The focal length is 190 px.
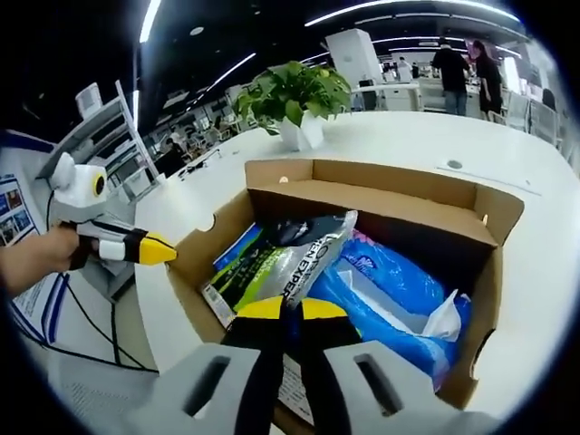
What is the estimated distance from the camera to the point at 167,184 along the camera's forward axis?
3.546ft

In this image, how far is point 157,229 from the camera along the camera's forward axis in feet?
1.69

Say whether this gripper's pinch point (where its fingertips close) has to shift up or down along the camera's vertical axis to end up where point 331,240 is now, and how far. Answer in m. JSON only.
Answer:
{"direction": "up", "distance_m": 0.035}

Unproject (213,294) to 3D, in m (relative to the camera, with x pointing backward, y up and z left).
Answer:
(-0.202, -0.096, 0.092)

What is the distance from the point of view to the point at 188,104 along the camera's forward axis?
500.4 cm

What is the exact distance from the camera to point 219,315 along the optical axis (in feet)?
0.58

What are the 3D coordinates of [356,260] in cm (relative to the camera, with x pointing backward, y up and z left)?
(-13.4, -3.5, -5.0)

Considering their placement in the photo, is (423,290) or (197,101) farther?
(197,101)

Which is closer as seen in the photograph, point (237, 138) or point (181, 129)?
point (237, 138)

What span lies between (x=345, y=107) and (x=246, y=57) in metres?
5.54

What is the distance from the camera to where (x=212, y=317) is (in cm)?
16.7

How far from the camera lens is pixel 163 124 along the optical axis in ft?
15.92

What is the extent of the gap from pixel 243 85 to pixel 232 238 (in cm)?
702.2

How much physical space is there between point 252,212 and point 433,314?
0.814ft

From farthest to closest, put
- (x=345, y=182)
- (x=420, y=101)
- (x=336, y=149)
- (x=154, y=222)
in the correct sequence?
(x=420, y=101) > (x=154, y=222) > (x=336, y=149) > (x=345, y=182)

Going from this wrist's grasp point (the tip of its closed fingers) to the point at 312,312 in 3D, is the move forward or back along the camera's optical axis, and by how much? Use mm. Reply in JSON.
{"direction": "back", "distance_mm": 41}

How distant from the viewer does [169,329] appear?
0.20 m

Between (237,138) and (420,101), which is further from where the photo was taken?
(420,101)

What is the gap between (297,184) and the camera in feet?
0.98

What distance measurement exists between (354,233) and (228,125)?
5.94m

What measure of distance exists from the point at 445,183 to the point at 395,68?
5.59m

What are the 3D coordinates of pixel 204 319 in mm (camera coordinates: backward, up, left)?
(-142, -96, 78)

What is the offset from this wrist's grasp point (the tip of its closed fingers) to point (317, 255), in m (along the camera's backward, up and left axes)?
(-0.015, 0.024, -0.010)

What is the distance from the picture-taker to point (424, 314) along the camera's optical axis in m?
0.09

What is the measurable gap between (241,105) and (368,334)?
609mm

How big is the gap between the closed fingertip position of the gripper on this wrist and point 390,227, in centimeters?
8.2

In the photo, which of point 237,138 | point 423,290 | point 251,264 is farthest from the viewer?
point 237,138
